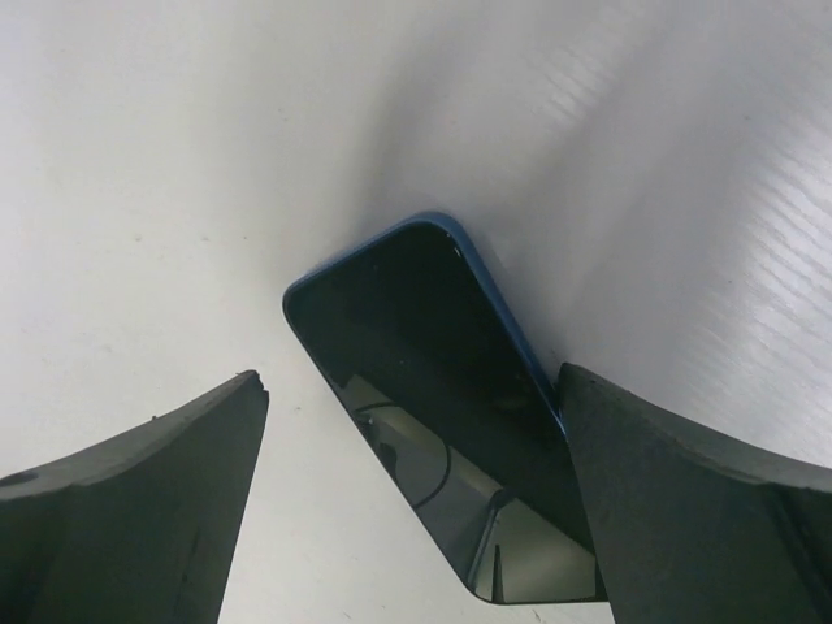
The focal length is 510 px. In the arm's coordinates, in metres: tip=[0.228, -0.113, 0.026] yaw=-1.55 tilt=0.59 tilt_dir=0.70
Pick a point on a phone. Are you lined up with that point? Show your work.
Phone: at (406, 324)
Spot straight below the gripper: (424, 365)
Error right in the image: about -0.006 m
Error up in the image: about 0.014 m
Image right, in the arm's axes = (cos(yaw), sin(yaw)) = (cos(-1.55), sin(-1.55)) = (0.021, -1.000)
Image up, in the arm's axes = (-sin(yaw), cos(yaw)) = (1.000, 0.021)
Move = error right * image right + error up * image up = -0.006 * (0.021, -1.000) + 0.014 * (1.000, 0.021) = (0.014, 0.006) m
New position = tip + move = (0.228, -0.113) + (0.014, 0.006) = (0.242, -0.107) m
Length of the move = sqrt(0.014^2 + 0.006^2) = 0.015 m
Lined up (within 0.02 m)? 0.015 < 0.02, so yes
